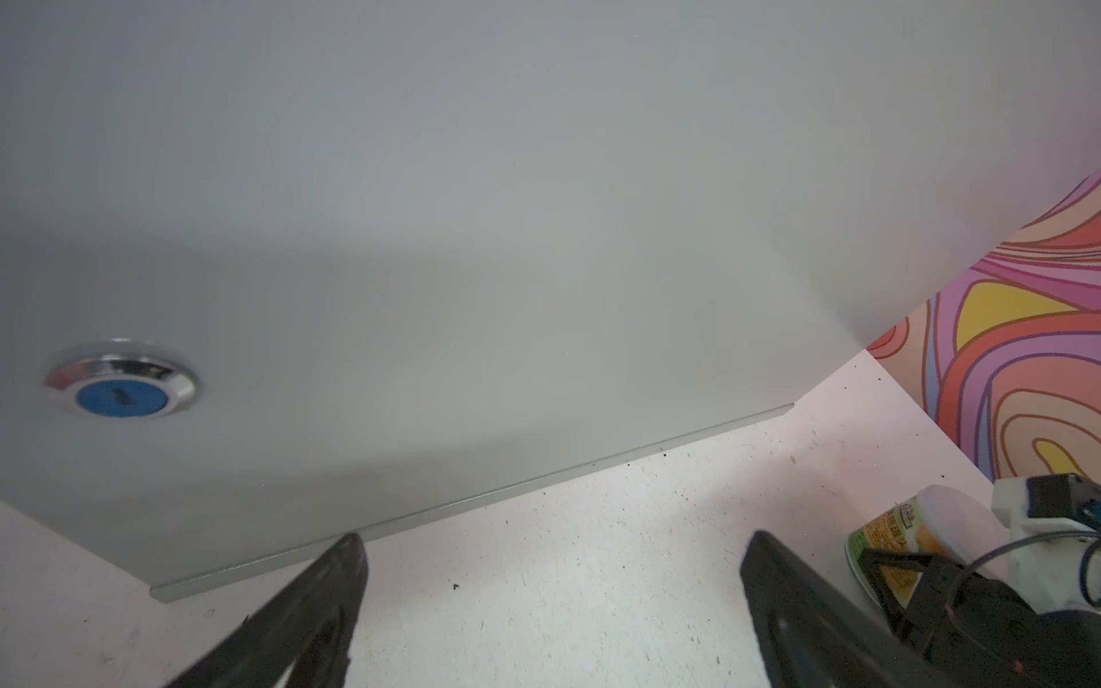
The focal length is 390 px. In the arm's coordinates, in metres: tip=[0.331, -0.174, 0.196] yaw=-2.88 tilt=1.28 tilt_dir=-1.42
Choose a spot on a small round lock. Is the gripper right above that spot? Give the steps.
Small round lock: pixel (112, 385)
Spot straight below the gripper: (443, 672)
Offset right in the image ≈ -0.109 m
Offset up in the image ≈ 0.029 m
Image right, in the arm's axes = (cos(yaw), sin(yaw)) = (cos(-2.88), sin(-2.88)) = (-0.966, -0.259)
Image up, in the arm's axes = (-sin(yaw), cos(yaw)) = (0.259, -0.966)
Move = offset right · image right + offset up · image up = -0.109 · (-0.966, -0.259) + 0.029 · (0.259, -0.966) = (0.113, 0.000) m
New position = tip + move = (0.331, -0.174) + (0.113, 0.000) = (0.444, -0.174) m
Distance to move = √(0.113² + 0.000²) = 0.113 m
Lined up (within 0.02 m)? 0.113 ≥ 0.02, so no
